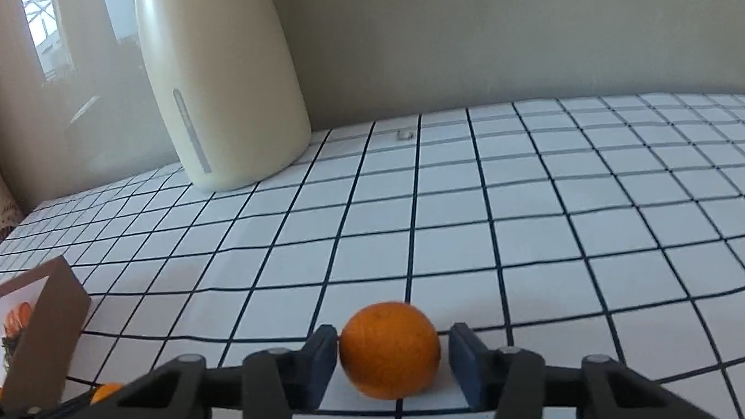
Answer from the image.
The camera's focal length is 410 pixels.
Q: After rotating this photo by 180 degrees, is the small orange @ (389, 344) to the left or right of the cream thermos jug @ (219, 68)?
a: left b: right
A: a
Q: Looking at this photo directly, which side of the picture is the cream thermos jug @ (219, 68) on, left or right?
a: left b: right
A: a
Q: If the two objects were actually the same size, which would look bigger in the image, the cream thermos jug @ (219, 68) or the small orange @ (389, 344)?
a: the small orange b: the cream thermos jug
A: a
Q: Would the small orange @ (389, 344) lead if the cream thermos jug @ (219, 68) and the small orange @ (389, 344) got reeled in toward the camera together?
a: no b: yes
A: b
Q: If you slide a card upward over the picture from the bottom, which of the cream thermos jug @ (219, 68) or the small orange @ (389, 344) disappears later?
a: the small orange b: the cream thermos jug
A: b
